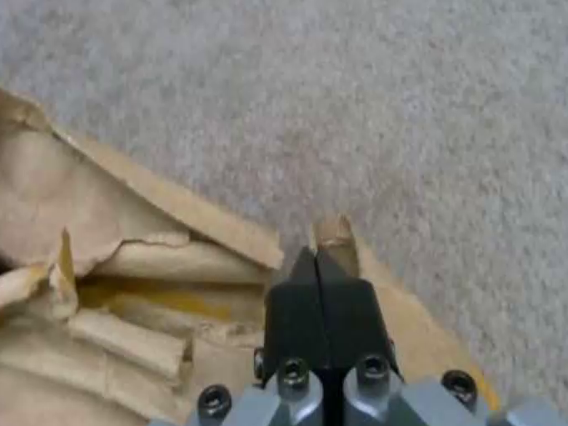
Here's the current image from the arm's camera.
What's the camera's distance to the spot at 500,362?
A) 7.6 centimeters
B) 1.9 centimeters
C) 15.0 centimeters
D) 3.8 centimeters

C)

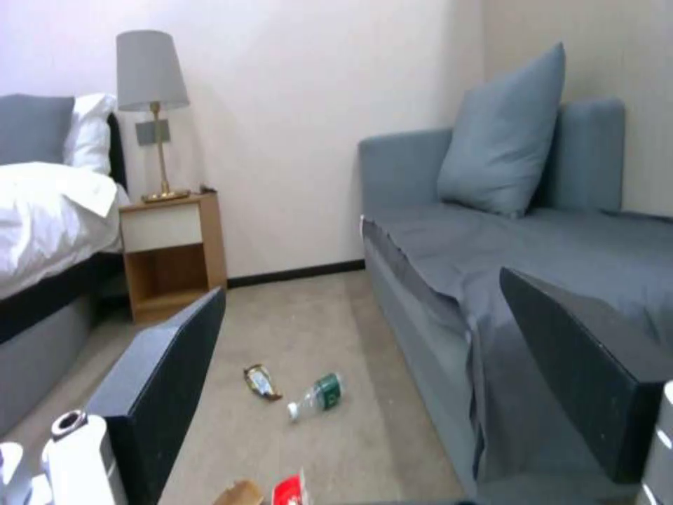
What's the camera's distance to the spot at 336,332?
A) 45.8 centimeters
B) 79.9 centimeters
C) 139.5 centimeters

C)

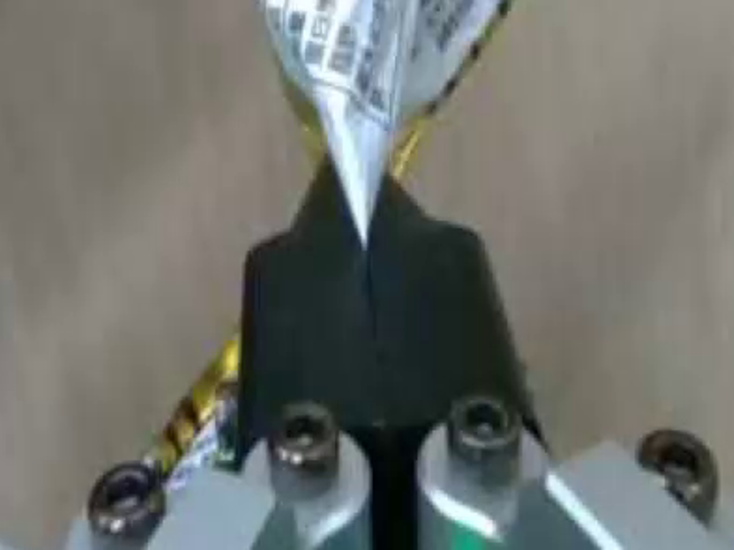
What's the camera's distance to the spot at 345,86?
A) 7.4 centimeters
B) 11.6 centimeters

B)

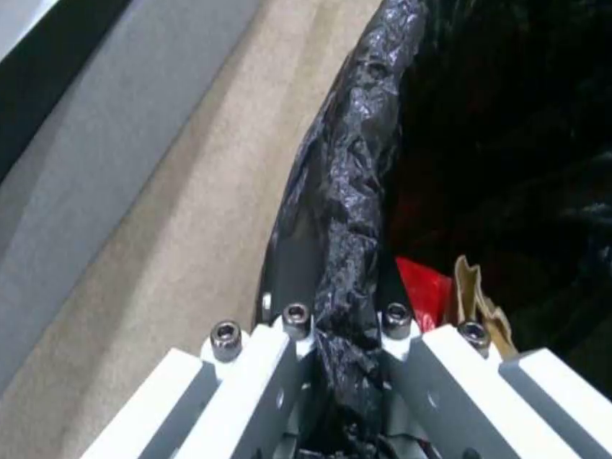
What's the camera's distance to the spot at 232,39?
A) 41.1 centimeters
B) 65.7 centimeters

B)

